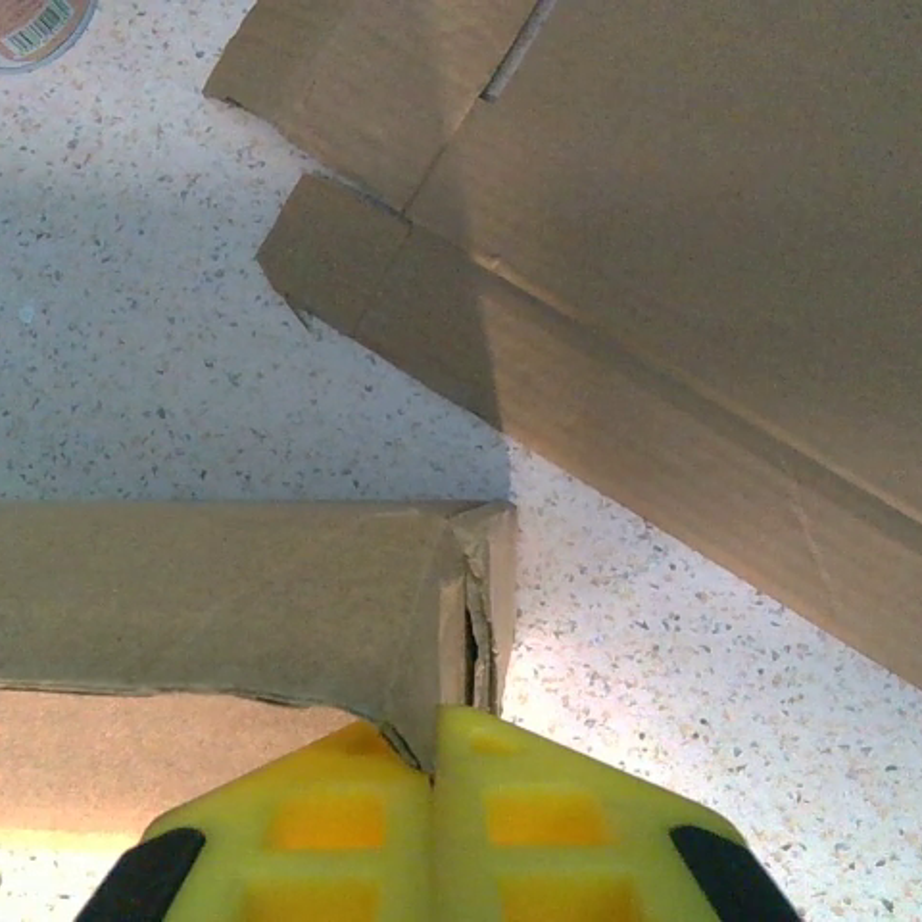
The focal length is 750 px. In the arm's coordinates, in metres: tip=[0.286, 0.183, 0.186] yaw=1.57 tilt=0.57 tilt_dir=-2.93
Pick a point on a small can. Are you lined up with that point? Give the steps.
Small can: pixel (4, 37)
Going straight down, the gripper lands at: (501, 614)
Error right in the picture ≈ -0.183 m
Error up in the picture ≈ 0.221 m
Picture right, in the arm's axes = (cos(yaw), sin(yaw)) = (cos(1.57), sin(1.57)) = (0.001, 1.000)
Picture up, in the arm's axes = (-sin(yaw), cos(yaw)) = (-1.000, 0.001)
Move = error right * picture right + error up * picture up = -0.183 * (0.001, 1.000) + 0.221 * (-1.000, 0.001) = (-0.221, -0.183) m
New position = tip + move = (0.286, 0.183) + (-0.221, -0.183) = (0.065, 0.000) m
Length of the move = sqrt((-0.221)^2 + (-0.183)^2) = 0.287 m
Lined up (within 0.02 m)? 0.287 >= 0.02, so no
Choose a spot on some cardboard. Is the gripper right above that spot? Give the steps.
Cardboard: pixel (717, 260)
Going straight down, the gripper lands at: (501, 614)
Error right in the picture ≈ 0.078 m
Error up in the picture ≈ 0.121 m
Picture right, in the arm's axes = (cos(yaw), sin(yaw)) = (cos(1.57), sin(1.57)) = (0.001, 1.000)
Picture up, in the arm's axes = (-sin(yaw), cos(yaw)) = (-1.000, 0.001)
Move = error right * picture right + error up * picture up = 0.078 * (0.001, 1.000) + 0.121 * (-1.000, 0.001) = (-0.121, 0.078) m
New position = tip + move = (0.286, 0.183) + (-0.121, 0.078) = (0.165, 0.261) m
Length of the move = sqrt((-0.121)^2 + 0.078^2) = 0.144 m
Lined up (within 0.02 m)? 0.144 >= 0.02, so no
